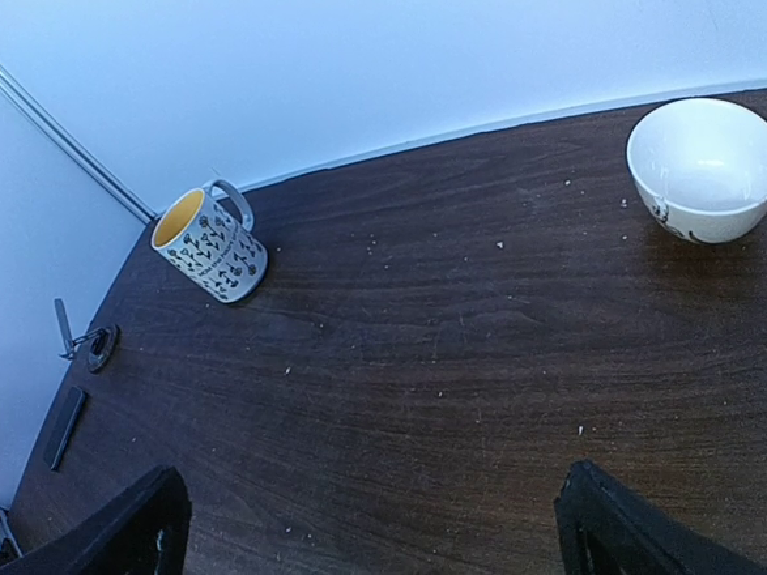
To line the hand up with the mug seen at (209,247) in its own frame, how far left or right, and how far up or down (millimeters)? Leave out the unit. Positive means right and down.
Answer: (-171, 85)
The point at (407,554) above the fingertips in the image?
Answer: no
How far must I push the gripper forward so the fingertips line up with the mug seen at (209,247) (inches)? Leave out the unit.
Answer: 14.2
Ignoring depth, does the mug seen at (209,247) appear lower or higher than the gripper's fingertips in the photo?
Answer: higher
